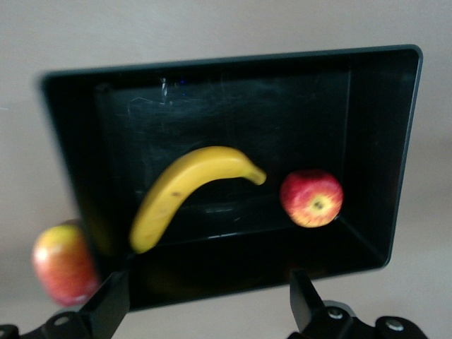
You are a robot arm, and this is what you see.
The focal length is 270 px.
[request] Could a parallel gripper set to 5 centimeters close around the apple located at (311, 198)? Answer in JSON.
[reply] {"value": false}
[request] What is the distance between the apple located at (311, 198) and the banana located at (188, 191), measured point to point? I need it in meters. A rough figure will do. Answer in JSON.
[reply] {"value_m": 0.14}
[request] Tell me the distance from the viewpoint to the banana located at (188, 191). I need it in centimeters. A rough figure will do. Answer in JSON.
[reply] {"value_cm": 31}
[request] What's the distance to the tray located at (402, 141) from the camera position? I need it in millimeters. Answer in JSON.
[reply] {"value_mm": 275}
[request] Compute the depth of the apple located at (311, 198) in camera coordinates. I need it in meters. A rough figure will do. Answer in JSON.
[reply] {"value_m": 0.31}
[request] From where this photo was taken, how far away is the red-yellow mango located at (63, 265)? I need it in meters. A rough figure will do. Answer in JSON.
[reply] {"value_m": 0.31}
